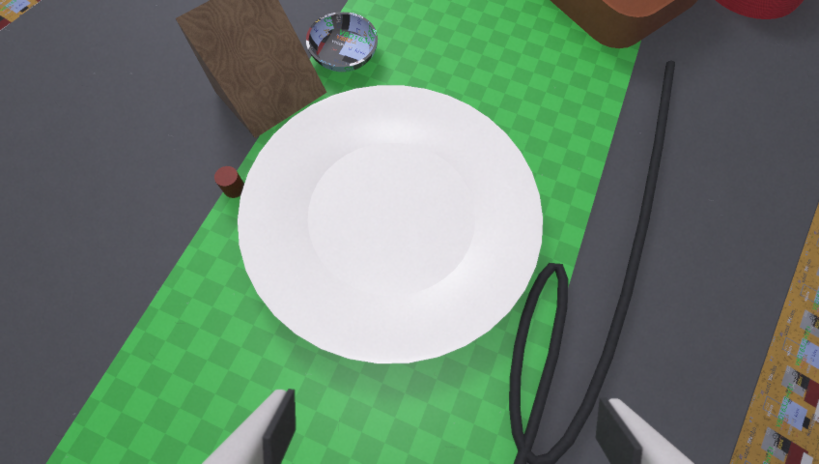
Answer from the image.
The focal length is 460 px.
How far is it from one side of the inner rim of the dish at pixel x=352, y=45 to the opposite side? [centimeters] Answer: 5.2
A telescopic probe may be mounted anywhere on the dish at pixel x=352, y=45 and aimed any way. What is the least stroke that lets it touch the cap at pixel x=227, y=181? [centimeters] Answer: 10.9
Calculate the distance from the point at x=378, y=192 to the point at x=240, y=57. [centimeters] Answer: 13.4
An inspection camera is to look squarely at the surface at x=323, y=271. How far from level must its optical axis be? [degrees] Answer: 70
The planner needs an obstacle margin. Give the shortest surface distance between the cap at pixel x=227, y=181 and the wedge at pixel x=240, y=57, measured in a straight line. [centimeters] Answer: 3.5
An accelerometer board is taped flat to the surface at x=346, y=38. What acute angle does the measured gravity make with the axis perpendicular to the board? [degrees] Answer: 0
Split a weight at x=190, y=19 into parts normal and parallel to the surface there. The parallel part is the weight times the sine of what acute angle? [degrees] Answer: 52
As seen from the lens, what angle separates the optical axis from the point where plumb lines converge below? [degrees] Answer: 22
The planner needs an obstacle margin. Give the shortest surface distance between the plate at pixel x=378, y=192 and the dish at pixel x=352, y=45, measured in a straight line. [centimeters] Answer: 2.2
